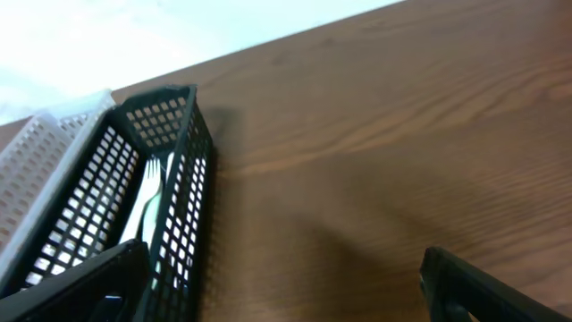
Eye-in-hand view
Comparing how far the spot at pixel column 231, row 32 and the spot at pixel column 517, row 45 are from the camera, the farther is the spot at pixel column 231, row 32.
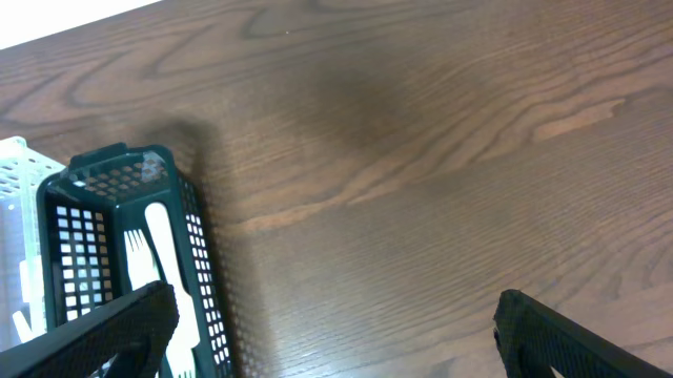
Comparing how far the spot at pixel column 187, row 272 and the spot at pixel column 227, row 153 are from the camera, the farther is the spot at pixel column 227, row 153.
